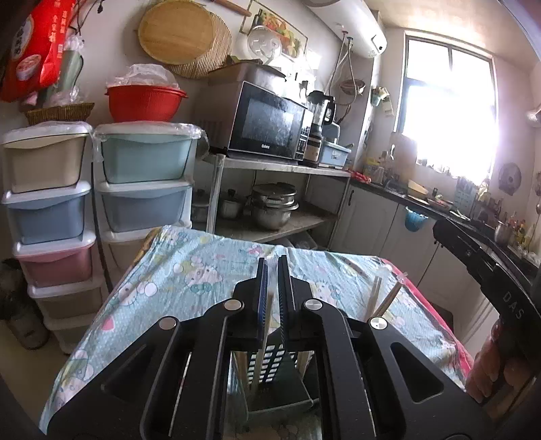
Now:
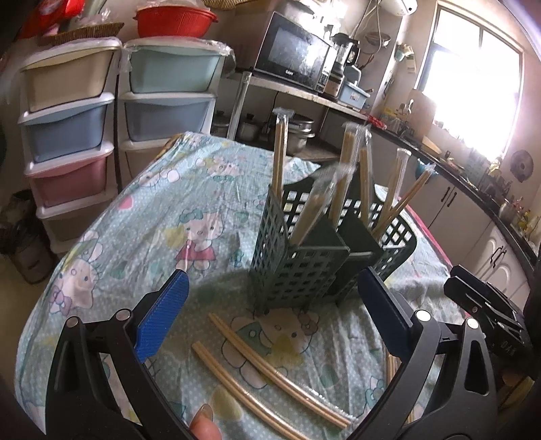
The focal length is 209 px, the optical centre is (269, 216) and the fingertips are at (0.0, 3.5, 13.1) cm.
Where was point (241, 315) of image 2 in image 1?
[224, 434]
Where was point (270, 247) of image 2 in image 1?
[244, 385]
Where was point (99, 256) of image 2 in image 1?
[91, 375]
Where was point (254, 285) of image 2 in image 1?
[234, 407]
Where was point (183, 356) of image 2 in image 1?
out of view
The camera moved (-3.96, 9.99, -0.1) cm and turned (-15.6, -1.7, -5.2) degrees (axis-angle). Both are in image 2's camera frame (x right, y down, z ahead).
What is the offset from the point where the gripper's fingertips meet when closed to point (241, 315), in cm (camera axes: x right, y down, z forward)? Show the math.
Match in image 1: (224, 434)
Lens distortion: too large to triangulate
Depth ≈ 20.3 cm
Right of the camera ≈ -3.0 cm
Down from the camera ≈ 10.5 cm
From the fingertips = (right, down, depth) − fingertips = (-3.0, 10.5, 20.3) − (0.0, 3.5, 13.1) = (-3.0, 7.0, 7.2) cm
Would the fingertips close on that exact spot? no
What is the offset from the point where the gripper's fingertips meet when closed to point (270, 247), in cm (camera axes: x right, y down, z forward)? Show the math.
Match in image 1: (244, 385)
Lens distortion: too large to triangulate
Depth ≈ 18.8 cm
Right of the camera = (x − centre x) × depth ÷ focal length = (270 − 269) × 18.8 ÷ 209 = 0.1 cm
Down from the camera = (y − centre y) × depth ÷ focal length = (247 − 216) × 18.8 ÷ 209 = 2.8 cm
From the fingertips = (right, down, depth) − fingertips = (0.1, 2.8, 18.8) − (0.0, 3.5, 13.1) = (0.1, -0.7, 5.7) cm
Would the fingertips close on that exact spot? no
